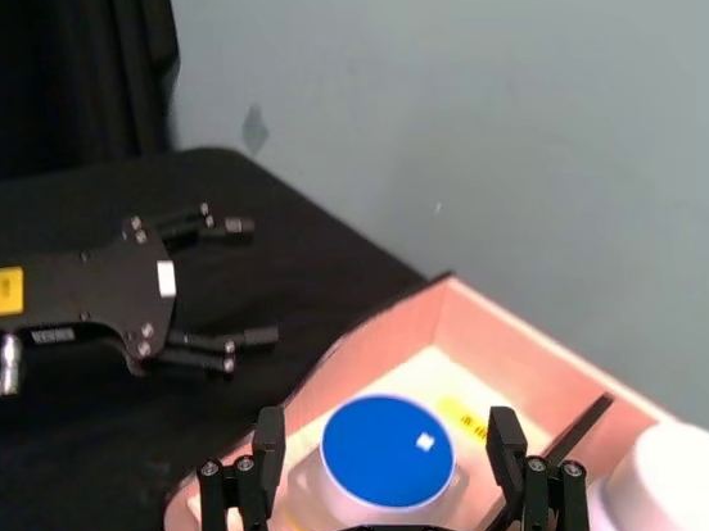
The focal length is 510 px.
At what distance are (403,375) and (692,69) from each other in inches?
10.47

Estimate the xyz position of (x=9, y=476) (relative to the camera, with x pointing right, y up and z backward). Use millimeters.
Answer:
(-216, -132, -319)

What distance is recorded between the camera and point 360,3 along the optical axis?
0.506 m

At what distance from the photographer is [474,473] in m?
0.257

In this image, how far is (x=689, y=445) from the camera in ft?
0.486

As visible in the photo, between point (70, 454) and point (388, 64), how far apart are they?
0.429 metres

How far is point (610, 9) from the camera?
13.28 inches

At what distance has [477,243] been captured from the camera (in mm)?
490

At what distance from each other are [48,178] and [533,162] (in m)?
0.591

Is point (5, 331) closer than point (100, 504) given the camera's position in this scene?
Yes

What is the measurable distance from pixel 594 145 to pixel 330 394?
271 millimetres

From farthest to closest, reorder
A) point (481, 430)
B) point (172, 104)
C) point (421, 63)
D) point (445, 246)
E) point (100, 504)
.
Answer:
1. point (172, 104)
2. point (445, 246)
3. point (421, 63)
4. point (100, 504)
5. point (481, 430)

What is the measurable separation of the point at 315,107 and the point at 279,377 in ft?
1.145

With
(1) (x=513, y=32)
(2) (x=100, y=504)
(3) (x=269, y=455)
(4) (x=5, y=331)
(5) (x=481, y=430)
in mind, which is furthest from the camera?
(1) (x=513, y=32)

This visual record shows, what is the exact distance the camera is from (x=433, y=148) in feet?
1.623

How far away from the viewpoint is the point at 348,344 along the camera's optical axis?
26.3cm

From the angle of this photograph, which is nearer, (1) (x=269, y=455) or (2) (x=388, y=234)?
(1) (x=269, y=455)

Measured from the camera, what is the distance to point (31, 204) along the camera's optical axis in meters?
0.598

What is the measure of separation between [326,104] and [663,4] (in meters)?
0.363

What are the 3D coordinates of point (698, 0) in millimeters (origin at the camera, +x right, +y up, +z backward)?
(210, 162, -300)

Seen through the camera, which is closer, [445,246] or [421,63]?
[421,63]

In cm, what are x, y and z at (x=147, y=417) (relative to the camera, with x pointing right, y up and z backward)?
(-14.8, -10.9, -36.3)

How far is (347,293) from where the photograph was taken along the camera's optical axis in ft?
1.673
